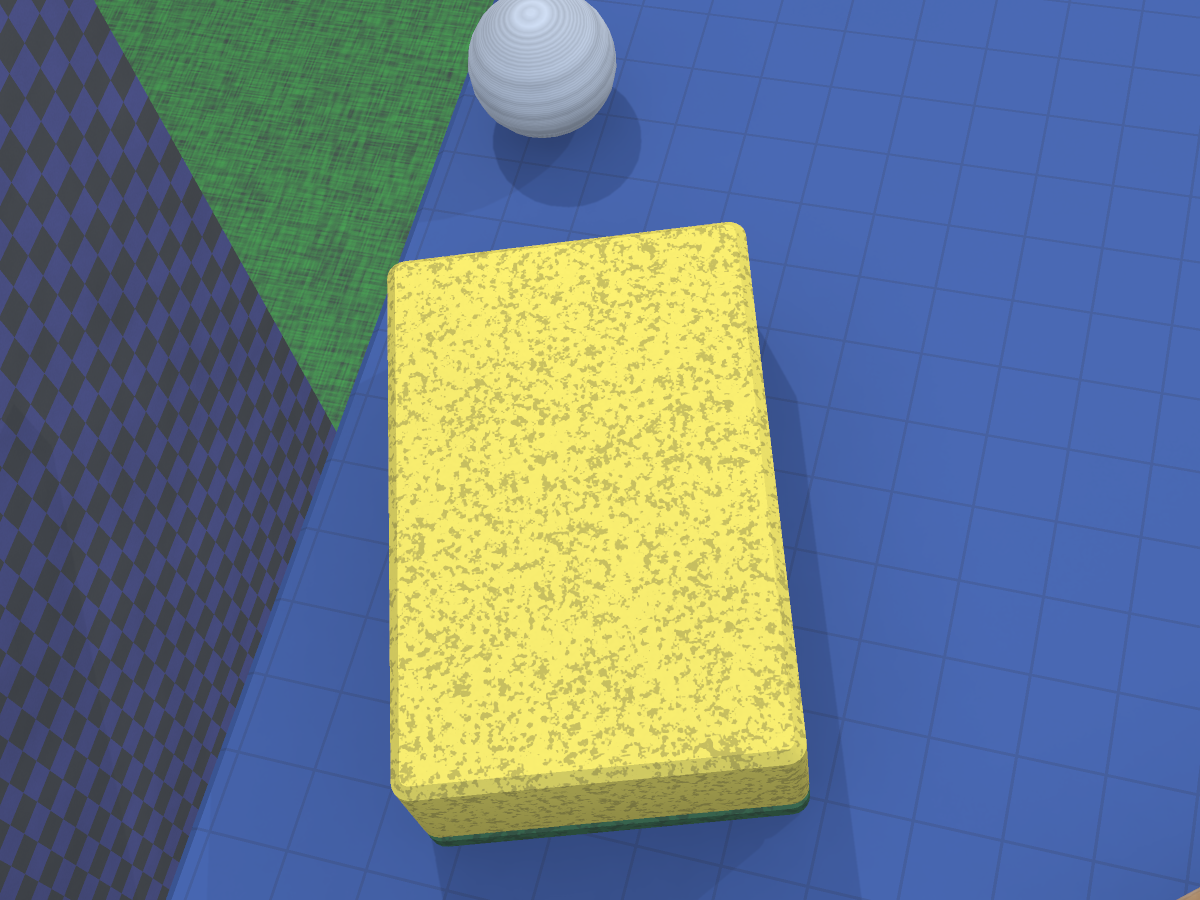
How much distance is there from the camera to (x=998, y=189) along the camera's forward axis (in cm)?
38.3

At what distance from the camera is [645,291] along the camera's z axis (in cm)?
34.1

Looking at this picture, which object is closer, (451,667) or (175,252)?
(451,667)

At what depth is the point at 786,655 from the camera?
304 mm

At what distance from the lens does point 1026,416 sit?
0.36 meters

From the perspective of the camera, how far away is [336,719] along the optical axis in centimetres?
34.6

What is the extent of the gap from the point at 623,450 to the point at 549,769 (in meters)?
0.06

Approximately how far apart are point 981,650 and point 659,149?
0.14 metres

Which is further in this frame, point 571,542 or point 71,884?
point 71,884

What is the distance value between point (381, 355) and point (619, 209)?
63mm

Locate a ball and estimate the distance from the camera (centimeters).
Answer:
(542, 65), 37.7 centimeters

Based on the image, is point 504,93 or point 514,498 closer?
point 514,498

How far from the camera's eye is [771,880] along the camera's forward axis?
0.32 m

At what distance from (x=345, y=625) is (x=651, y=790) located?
82 millimetres

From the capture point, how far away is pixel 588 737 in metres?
0.30

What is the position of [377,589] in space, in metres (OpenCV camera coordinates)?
(-0.045, 0.029, 0.358)

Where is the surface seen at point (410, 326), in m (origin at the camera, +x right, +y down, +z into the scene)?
(-0.037, -0.024, 0.344)

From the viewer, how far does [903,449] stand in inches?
14.07
